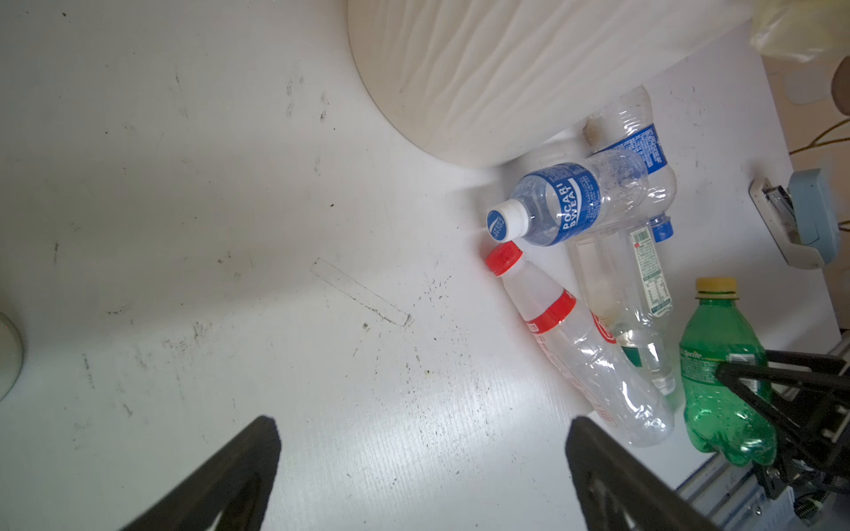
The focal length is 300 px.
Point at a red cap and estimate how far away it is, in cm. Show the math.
Pixel: (506, 255)
Edges: (490, 269), (516, 245)
Size in the image = sqrt((516 - 490)^2 + (269 - 245)^2) = 35 px
Actual size ≈ 2.9 cm
Distance from the camera = focal length * actual size / size in the image = 300 * 2.9 / 35 = 24.9 cm
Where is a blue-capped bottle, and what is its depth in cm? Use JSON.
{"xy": [568, 198], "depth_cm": 23.5}
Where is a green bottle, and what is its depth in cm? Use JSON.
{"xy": [727, 428], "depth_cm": 27.4}
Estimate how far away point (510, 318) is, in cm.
27.7
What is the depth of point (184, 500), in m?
0.062
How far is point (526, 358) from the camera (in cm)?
27.8
